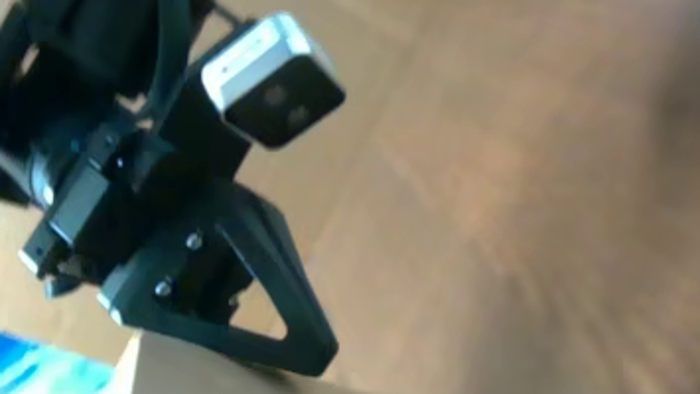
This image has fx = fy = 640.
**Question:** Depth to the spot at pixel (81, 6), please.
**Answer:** It's 276 mm away.

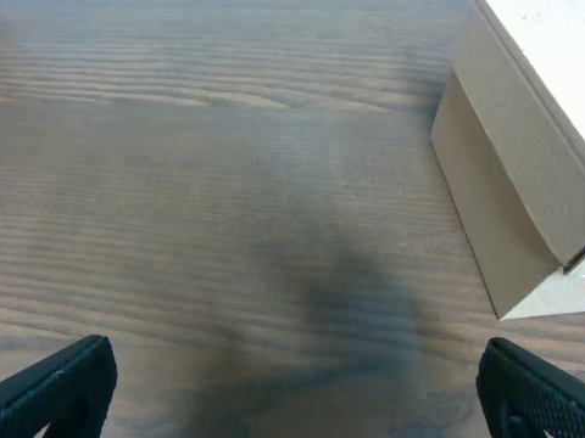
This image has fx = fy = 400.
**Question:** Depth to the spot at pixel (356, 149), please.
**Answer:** It's 270 mm away.

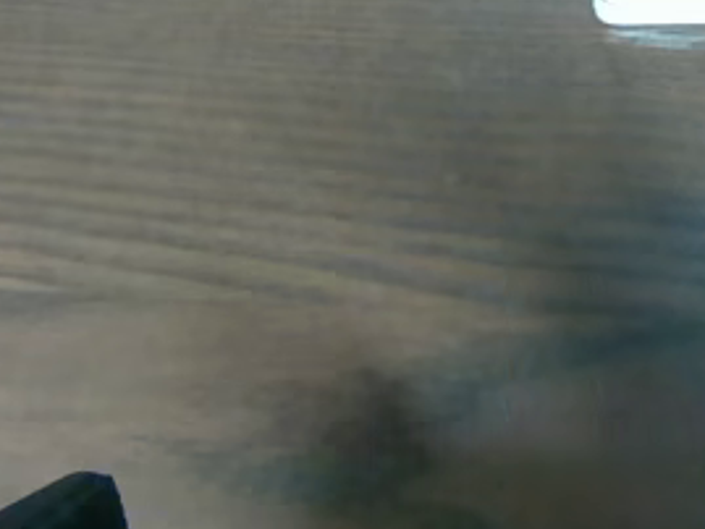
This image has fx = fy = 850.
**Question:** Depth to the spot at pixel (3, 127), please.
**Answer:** It's 251 mm away.

